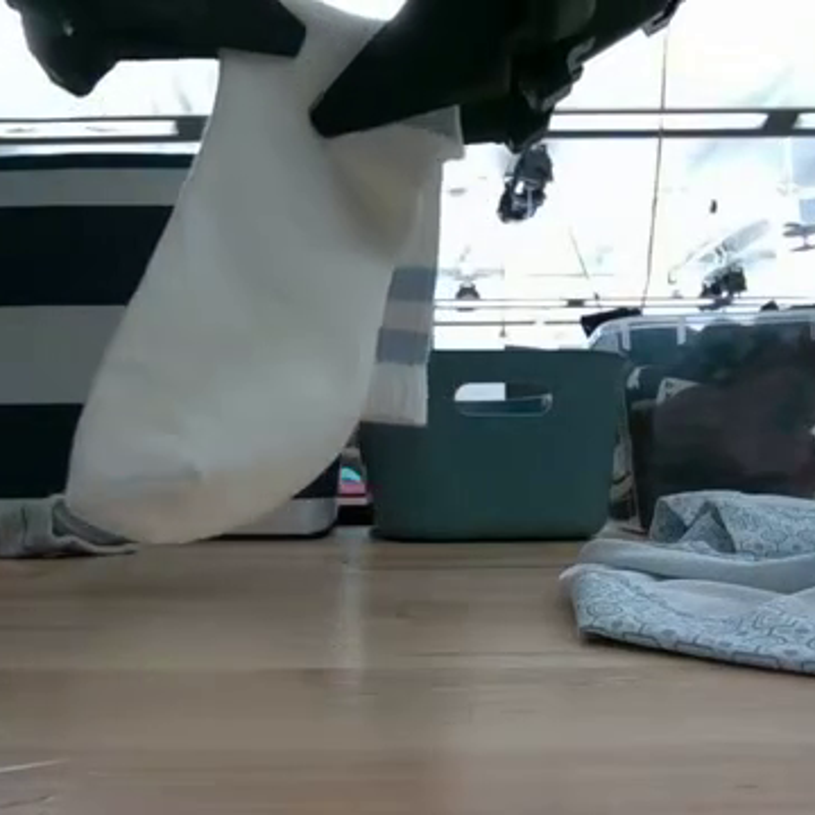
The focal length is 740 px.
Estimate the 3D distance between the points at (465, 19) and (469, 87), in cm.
2.2
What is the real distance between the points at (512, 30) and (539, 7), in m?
0.036
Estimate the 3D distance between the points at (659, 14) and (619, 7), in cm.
2.6
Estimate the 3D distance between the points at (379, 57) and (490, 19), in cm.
4.6
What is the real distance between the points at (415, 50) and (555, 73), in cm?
7.1
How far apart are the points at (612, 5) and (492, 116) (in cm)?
6.7
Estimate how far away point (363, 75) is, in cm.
27.8
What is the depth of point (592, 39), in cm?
27.2
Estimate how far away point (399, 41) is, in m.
0.271
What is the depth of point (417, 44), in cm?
27.1
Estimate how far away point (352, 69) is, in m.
0.279
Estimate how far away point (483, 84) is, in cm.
26.2
